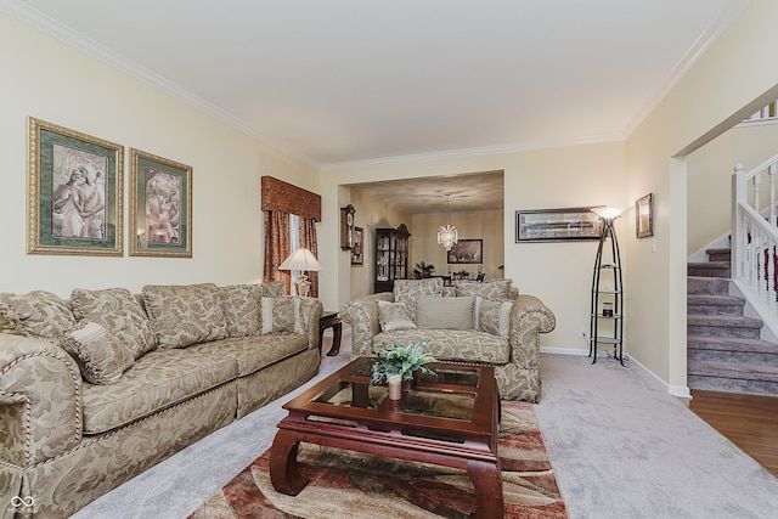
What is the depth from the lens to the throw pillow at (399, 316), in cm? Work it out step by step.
Edges: (378, 318), (412, 318)
Real size across the view ≈ 33.1 cm
Apparent size = 412 − 378 = 34 px
Focal length ≈ 360 px
Distance = focal length × real size / apparent size = 360 × 33.1 / 34 = 350.5 cm
